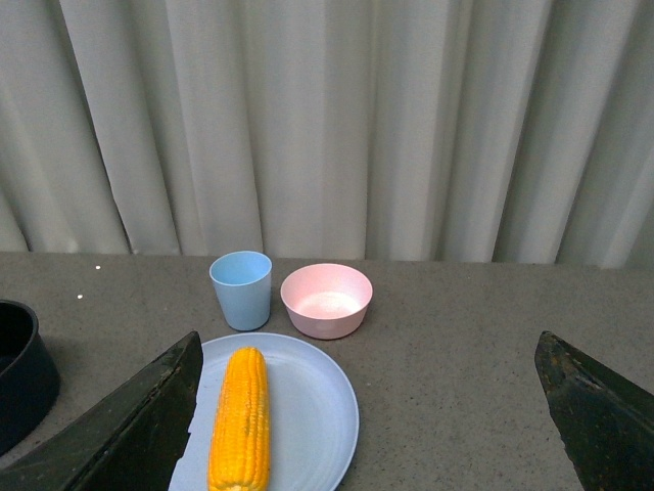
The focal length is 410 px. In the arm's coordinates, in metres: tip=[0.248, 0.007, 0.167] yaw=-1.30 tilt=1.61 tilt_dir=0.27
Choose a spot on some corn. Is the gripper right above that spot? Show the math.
Corn: at (240, 419)
Going straight down, the gripper lands: below the image
Gap right in the image ~ -0.089 m
Gap up in the image ~ 0.165 m
Image right, in the arm's axes = (cos(yaw), sin(yaw)) = (cos(-1.30), sin(-1.30)) = (0.267, -0.964)
Image up, in the arm's axes = (-sin(yaw), cos(yaw)) = (0.964, 0.267)
Move = gap right * image right + gap up * image up = -0.089 * (0.267, -0.964) + 0.165 * (0.964, 0.267) = (0.135, 0.130) m
Goal = tip + move = (0.248, 0.007) + (0.135, 0.130) = (0.383, 0.137) m
Distance to move = sqrt(0.135**2 + 0.130**2) = 0.187 m
Lined up (within 0.02 m)? 0.187 >= 0.02, so no
